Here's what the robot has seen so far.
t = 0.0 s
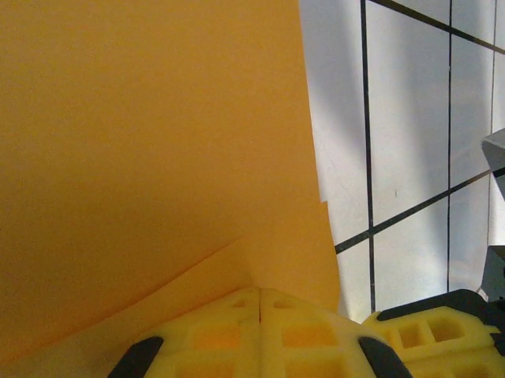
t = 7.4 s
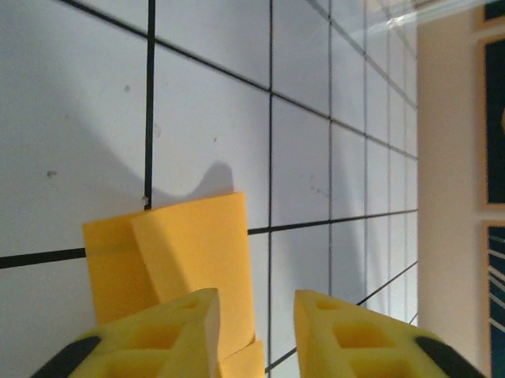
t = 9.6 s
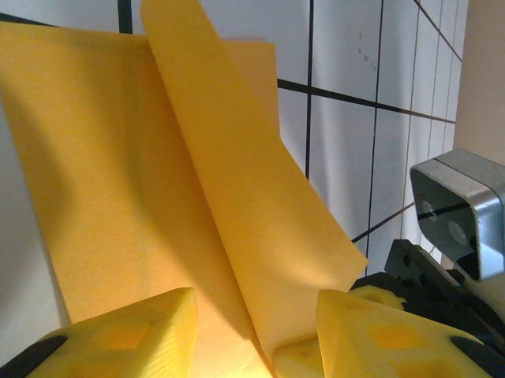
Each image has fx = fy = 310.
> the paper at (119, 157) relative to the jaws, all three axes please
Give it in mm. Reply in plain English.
Should be 39 millimeters to the left, 41 millimeters up and 14 millimeters forward.
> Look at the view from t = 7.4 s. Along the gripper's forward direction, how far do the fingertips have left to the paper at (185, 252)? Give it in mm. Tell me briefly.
65 millimeters ahead.
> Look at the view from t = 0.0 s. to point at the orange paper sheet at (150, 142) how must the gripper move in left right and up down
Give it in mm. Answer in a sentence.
Shift it 25 millimeters to the left and 50 millimeters up.
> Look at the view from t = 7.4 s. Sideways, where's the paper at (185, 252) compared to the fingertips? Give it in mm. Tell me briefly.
Roughly 36 millimeters to the left for the paper at (185, 252).
